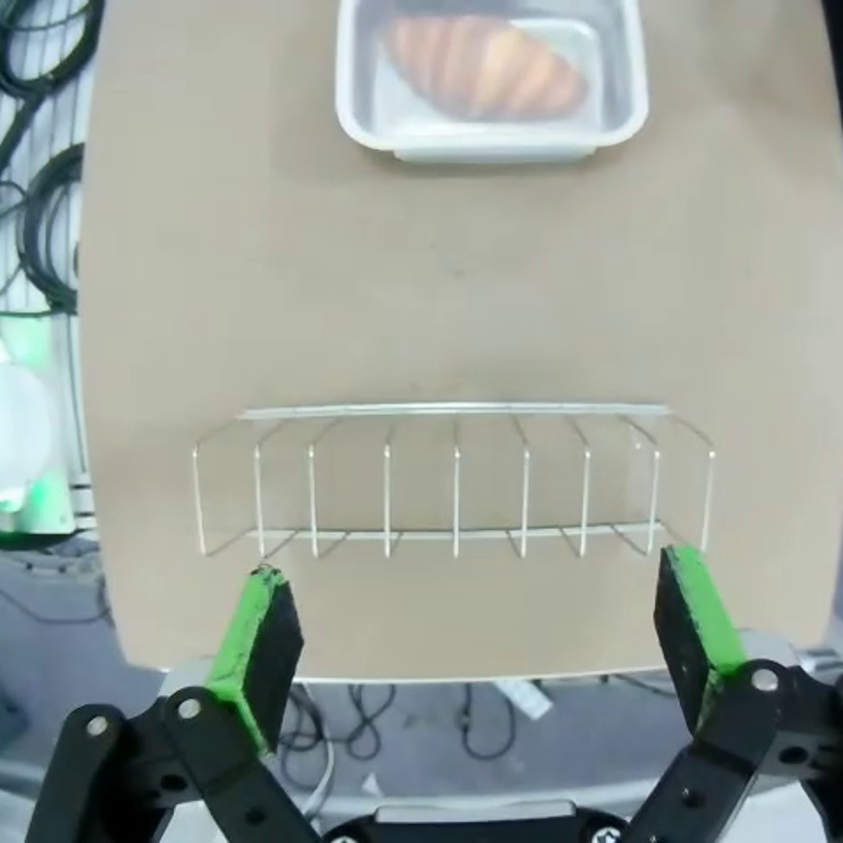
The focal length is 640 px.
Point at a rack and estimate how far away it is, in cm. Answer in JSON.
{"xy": [389, 475], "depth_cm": 43.6}
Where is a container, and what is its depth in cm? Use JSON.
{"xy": [392, 115], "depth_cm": 42.1}
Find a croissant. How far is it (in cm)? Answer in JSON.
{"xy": [478, 69], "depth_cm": 41.8}
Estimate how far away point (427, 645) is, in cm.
45.2
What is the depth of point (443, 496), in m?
0.442
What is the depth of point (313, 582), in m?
0.446
